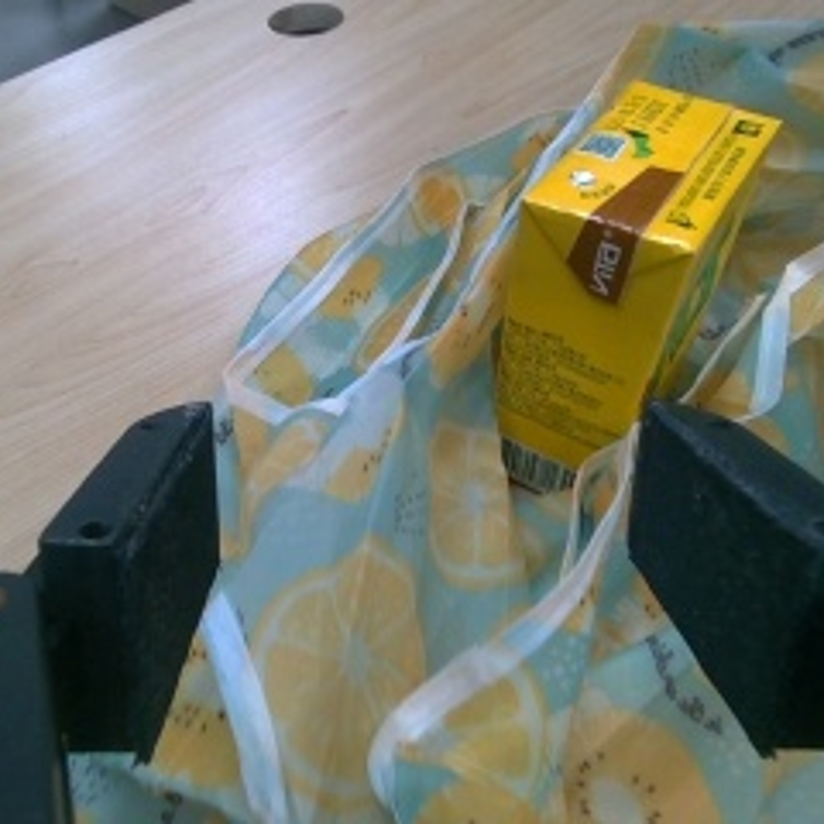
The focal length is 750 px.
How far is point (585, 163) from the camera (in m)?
0.17
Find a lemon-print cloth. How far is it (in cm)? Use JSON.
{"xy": [465, 616], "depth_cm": 18.9}
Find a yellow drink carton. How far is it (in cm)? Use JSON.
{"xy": [636, 204], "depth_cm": 16.4}
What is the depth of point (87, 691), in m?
0.07
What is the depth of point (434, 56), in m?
0.44
